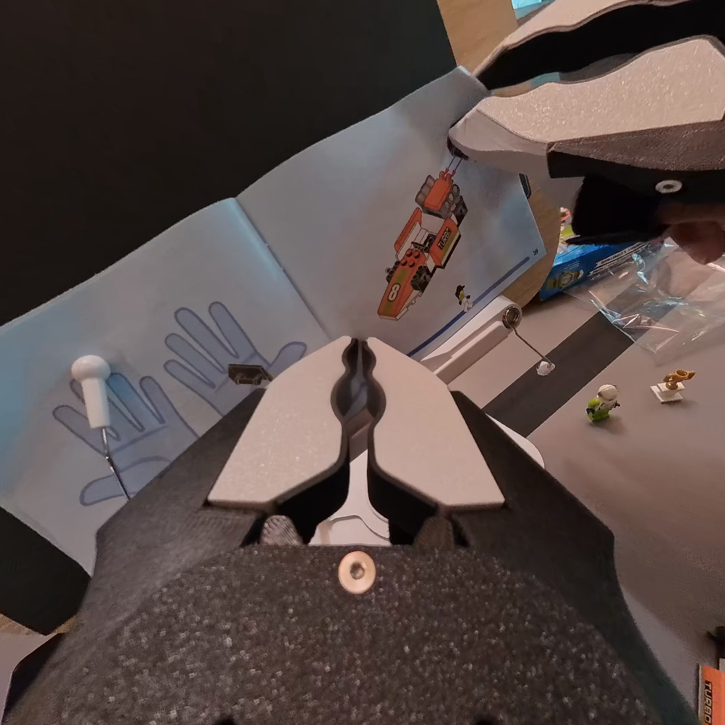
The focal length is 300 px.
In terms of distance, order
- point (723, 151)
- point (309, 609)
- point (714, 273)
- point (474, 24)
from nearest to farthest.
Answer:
point (309, 609)
point (723, 151)
point (474, 24)
point (714, 273)

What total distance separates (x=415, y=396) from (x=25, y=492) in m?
0.149

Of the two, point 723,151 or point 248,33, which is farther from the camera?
point 248,33

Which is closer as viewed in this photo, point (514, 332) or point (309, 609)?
point (309, 609)

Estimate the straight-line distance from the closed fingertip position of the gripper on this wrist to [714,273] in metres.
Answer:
0.416

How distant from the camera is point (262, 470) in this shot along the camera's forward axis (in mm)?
69

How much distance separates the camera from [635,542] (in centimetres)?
21.7

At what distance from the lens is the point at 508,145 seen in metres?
0.116

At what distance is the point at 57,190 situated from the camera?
3.85 inches

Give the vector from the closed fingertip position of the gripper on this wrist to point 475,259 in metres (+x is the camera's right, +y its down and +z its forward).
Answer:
(0.058, -0.042, 0.009)

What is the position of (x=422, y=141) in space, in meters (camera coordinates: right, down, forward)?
(0.026, -0.095, 0.132)

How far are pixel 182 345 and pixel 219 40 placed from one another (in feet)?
0.344

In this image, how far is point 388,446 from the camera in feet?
0.250

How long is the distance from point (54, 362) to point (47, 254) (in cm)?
3.7

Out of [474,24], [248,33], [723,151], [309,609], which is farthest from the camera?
[474,24]

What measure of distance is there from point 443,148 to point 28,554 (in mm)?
241

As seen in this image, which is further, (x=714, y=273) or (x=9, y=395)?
(x=714, y=273)

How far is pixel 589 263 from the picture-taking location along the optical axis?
0.349 m

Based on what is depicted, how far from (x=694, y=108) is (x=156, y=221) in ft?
0.547

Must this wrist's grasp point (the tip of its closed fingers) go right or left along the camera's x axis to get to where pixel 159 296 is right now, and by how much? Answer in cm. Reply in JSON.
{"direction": "left", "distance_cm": 7.3}

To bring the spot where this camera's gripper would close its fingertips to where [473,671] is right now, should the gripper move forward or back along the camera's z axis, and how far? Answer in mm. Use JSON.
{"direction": "back", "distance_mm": 104}

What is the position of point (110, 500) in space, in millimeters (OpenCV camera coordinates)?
(-102, 56, 123)

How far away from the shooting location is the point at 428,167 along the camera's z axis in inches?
5.31

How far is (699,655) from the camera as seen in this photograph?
0.179m

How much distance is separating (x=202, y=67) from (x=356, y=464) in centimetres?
29.7

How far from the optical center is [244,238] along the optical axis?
117mm

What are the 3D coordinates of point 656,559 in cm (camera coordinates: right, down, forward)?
(20.2, 13.5, 20.9)
